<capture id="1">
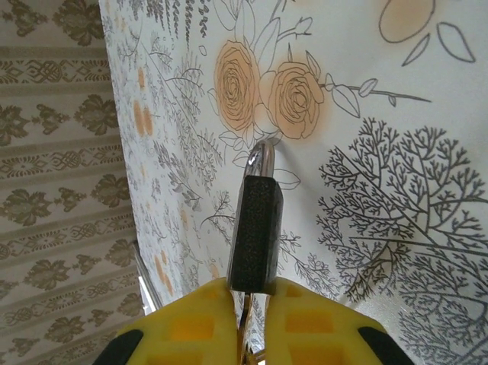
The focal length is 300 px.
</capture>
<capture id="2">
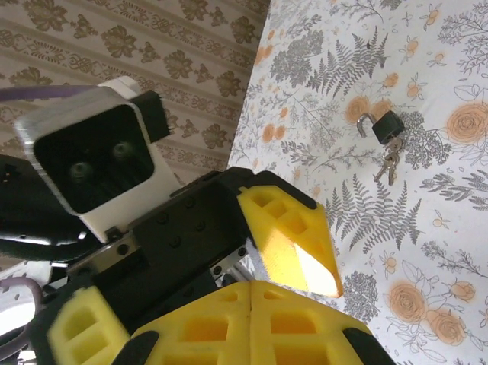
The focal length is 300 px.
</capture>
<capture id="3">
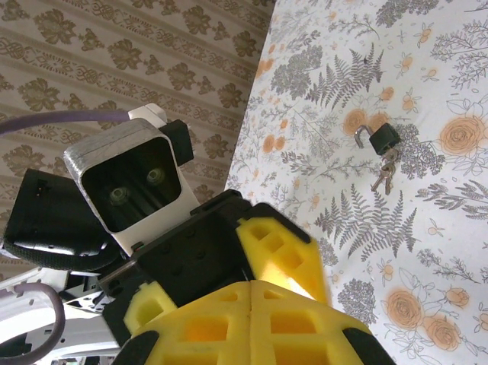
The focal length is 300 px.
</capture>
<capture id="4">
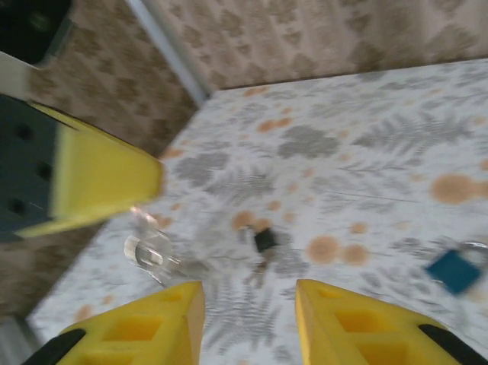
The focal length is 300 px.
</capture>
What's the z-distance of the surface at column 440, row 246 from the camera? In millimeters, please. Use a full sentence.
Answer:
The surface at column 440, row 246 appears at a camera distance of 323 mm.
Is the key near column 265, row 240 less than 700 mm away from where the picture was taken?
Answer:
yes
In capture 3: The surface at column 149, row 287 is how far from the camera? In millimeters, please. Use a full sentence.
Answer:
Relative to the camera, the surface at column 149, row 287 sits at a depth of 137 mm.
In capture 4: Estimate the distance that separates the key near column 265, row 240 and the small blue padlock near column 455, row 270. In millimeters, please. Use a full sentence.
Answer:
The actual distance between the key near column 265, row 240 and the small blue padlock near column 455, row 270 is close to 223 mm.
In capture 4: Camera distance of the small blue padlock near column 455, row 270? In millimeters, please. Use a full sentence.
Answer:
The small blue padlock near column 455, row 270 has a depth from the camera of 289 mm.
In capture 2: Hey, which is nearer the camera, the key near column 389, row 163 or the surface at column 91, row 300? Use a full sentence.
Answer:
Of the surface at column 91, row 300 and the key near column 389, row 163, the one nearer the lens is the surface at column 91, row 300.
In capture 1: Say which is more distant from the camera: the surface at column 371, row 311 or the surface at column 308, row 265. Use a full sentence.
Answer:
Seen from the camera, of the surface at column 371, row 311 and the surface at column 308, row 265 the further one is the surface at column 308, row 265.
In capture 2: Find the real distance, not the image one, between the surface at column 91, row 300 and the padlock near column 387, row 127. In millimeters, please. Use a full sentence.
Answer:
Between the surface at column 91, row 300 and the padlock near column 387, row 127, the distance is 350 mm.
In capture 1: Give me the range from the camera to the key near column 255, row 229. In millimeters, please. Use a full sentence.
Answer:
The key near column 255, row 229 is at a depth of 73 mm.
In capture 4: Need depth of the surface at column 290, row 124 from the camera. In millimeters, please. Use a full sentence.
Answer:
The camera sees the surface at column 290, row 124 at a depth of 601 mm.
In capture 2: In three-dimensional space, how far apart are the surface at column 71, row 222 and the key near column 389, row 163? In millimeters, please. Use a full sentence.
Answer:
Going straight from the surface at column 71, row 222 to the key near column 389, row 163 covers 336 mm.
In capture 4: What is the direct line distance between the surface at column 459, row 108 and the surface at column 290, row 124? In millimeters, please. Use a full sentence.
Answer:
The surface at column 459, row 108 and the surface at column 290, row 124 are 281 mm apart.
